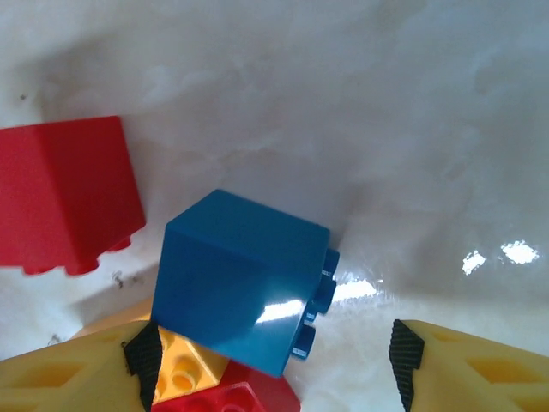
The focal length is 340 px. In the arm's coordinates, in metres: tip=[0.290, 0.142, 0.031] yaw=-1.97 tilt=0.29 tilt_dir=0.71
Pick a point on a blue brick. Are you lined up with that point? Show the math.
Blue brick: pixel (240, 274)
Spot straight below the gripper: (276, 337)
Gap right in the image: about -0.007 m
Gap up in the image: about 0.022 m
Image right, in the arm's axes = (cos(yaw), sin(yaw)) = (cos(-1.97), sin(-1.97)) = (-0.389, -0.921)
Image up, in the arm's axes = (-sin(yaw), cos(yaw)) = (0.921, -0.389)
Move = gap right * image right + gap up * image up = -0.007 * (-0.389, -0.921) + 0.022 * (0.921, -0.389) = (0.023, -0.002) m
Target = tip + move = (0.290, 0.142) + (0.023, -0.002) = (0.313, 0.140) m
Distance to move = sqrt(0.023^2 + (-0.002)^2) = 0.023 m
Lined up (within 0.02 m)? 0.023 >= 0.02, so no
